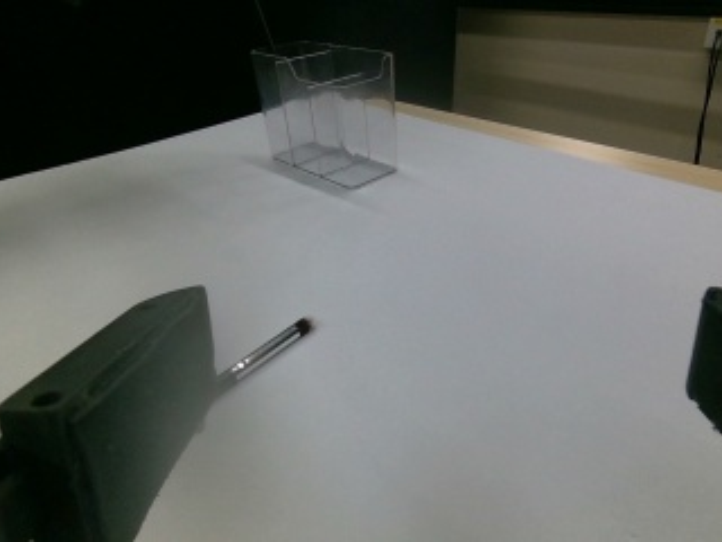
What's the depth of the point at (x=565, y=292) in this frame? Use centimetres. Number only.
27.3
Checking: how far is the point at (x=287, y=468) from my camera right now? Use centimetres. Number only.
19.9
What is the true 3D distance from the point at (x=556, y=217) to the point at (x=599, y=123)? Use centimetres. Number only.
131.9
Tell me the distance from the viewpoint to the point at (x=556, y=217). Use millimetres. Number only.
347
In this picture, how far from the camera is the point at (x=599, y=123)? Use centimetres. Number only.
144.8
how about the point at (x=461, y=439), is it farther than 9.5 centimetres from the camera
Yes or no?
Yes
